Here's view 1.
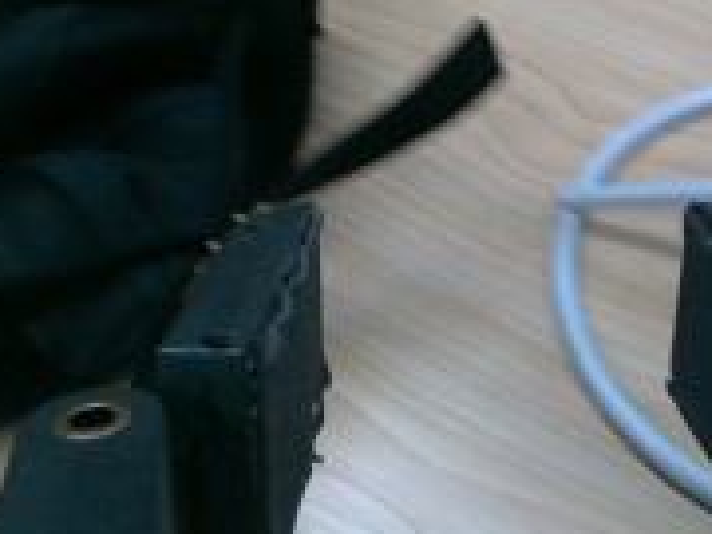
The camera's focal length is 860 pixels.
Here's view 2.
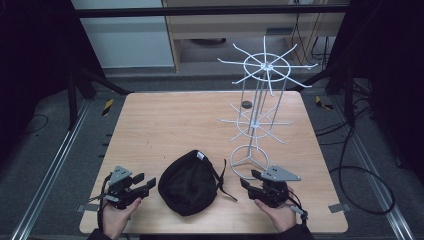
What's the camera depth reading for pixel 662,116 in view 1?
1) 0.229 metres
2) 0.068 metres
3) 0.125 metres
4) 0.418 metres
1)
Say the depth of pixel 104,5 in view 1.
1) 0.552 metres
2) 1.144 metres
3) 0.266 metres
3)
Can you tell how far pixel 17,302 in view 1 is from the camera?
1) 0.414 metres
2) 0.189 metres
2)
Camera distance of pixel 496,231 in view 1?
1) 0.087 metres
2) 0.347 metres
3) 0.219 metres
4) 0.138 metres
3)
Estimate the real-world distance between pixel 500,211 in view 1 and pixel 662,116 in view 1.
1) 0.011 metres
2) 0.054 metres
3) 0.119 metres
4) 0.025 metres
2)
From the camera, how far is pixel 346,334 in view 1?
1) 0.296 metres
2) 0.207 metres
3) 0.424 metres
2)
